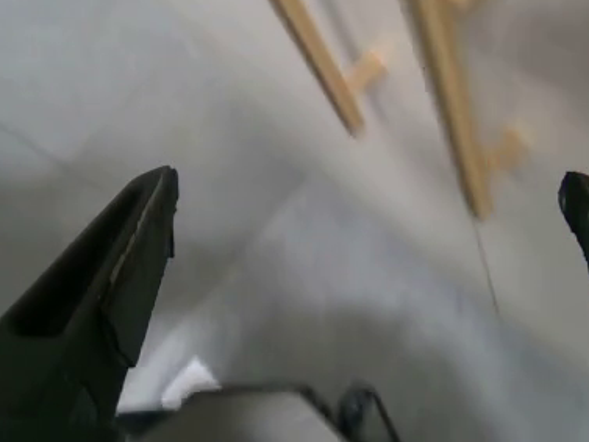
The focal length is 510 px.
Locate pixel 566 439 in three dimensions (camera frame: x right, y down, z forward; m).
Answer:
(0.334, 0.269, 0.610)

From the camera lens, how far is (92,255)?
0.314ft

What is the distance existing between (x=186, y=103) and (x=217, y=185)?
16.3 centimetres

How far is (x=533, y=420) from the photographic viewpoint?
2.079 ft

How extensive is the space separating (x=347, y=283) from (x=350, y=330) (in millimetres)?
73

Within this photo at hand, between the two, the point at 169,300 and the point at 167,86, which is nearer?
the point at 167,86

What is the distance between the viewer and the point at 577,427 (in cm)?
60.7

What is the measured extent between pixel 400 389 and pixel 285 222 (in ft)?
1.12

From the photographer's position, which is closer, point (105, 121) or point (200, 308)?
point (105, 121)

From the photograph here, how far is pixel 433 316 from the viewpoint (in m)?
0.74

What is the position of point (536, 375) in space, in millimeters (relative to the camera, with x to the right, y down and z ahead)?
(314, 201, 645)

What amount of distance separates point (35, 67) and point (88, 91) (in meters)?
0.06

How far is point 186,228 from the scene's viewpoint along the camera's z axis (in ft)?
2.59

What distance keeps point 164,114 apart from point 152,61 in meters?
0.07

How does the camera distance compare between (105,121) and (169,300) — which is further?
(169,300)

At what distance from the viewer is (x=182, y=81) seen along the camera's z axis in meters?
0.60

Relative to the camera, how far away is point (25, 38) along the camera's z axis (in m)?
0.48

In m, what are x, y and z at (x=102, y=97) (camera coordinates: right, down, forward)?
(-0.204, -0.133, 0.558)

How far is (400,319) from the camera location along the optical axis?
2.492 feet

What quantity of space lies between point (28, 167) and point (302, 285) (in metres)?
0.44

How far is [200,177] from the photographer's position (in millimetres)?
726
